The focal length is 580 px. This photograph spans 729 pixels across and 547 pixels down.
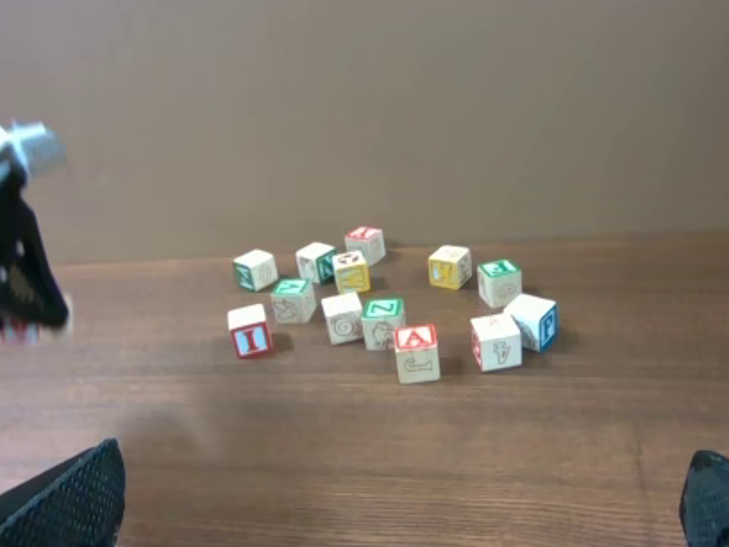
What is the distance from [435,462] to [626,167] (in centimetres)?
37.4

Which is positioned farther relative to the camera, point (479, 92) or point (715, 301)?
point (479, 92)

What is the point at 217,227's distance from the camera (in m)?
0.682

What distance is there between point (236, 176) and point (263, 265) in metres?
0.121

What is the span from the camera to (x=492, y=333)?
41.3 cm

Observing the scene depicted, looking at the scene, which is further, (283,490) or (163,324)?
(163,324)

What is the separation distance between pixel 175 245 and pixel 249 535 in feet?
1.469

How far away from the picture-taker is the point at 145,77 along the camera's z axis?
61.4 centimetres

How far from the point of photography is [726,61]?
498 mm

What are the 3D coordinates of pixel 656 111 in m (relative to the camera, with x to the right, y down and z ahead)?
(0.278, -0.154, 0.529)

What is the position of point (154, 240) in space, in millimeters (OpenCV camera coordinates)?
(-248, -40, 707)

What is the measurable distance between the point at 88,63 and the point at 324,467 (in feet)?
1.640

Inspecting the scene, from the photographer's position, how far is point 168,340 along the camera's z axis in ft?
1.751

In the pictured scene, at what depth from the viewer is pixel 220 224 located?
2.228ft

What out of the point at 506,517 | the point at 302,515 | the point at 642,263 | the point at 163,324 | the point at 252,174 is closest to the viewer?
the point at 506,517

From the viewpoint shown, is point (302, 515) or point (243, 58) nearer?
point (302, 515)

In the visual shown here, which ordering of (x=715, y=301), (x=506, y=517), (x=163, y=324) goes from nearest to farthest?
(x=506, y=517)
(x=715, y=301)
(x=163, y=324)

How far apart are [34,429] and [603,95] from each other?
0.556 meters

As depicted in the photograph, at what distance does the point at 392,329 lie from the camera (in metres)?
0.458

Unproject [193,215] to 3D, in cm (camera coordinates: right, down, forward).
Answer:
(-19.5, -6.7, 68.0)

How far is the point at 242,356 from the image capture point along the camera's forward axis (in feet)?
1.599

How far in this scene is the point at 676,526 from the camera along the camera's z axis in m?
0.282

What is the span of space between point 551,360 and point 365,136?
0.303m
